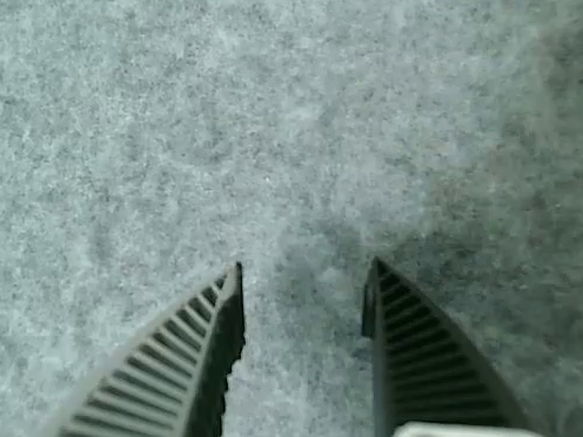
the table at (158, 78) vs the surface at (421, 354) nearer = the surface at (421, 354)
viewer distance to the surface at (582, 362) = 12.6 centimeters
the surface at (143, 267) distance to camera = 15.5 centimeters
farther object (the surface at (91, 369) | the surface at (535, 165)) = the surface at (91, 369)
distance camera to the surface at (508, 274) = 13.1 centimeters
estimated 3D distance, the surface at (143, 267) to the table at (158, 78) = 5.7 centimeters
